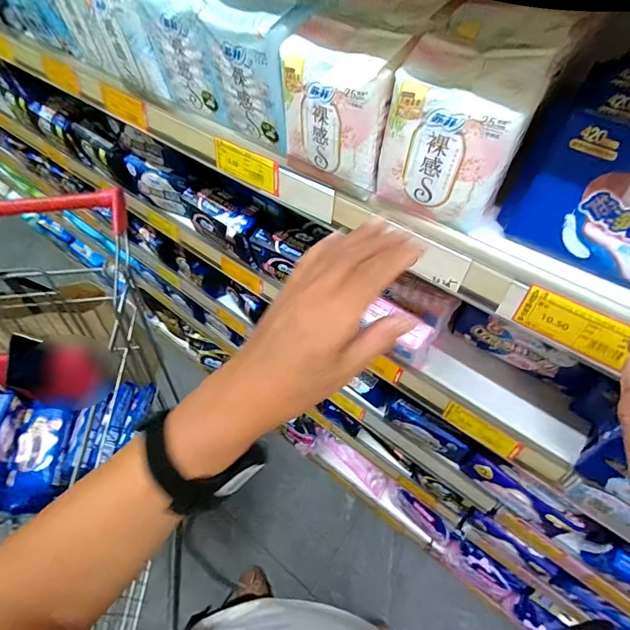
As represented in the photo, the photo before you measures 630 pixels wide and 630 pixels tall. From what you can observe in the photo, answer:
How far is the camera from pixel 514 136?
26.5 cm

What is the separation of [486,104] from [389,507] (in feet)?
3.494

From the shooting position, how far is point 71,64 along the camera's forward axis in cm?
55.6

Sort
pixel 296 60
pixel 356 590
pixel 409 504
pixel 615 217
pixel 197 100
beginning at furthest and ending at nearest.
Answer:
pixel 356 590
pixel 409 504
pixel 197 100
pixel 296 60
pixel 615 217

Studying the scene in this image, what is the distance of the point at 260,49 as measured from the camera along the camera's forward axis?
1.041ft

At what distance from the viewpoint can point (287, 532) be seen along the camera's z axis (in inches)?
50.25

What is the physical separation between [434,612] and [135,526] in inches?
48.87

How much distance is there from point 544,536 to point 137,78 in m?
0.854

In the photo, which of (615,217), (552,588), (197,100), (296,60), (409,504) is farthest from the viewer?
(409,504)

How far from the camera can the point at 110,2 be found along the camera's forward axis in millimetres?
400

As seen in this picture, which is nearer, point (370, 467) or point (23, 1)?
point (23, 1)

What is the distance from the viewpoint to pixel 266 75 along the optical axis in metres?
0.336

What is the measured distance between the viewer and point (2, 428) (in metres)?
0.773

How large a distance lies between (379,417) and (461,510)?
0.302m

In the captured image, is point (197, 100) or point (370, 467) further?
point (370, 467)

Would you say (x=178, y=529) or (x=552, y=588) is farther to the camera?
(x=178, y=529)

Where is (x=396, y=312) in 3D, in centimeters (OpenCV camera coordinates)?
(10.2, -0.4, 49.8)

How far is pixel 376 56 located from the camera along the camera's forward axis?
0.949ft

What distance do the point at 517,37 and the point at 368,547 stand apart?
1.261 meters

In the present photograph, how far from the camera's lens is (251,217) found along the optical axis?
1.911 feet

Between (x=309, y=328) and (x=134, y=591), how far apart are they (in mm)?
804

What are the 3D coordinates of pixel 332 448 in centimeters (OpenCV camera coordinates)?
(5.2, 38.9, 114.8)

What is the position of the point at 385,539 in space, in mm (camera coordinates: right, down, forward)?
(211, 673, 1181)
